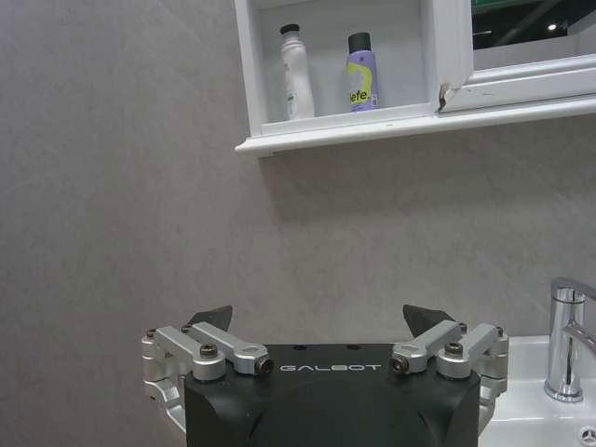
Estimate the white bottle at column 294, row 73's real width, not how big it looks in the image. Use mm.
38
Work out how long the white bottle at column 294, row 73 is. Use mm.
134
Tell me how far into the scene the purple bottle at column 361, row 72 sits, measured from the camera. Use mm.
551
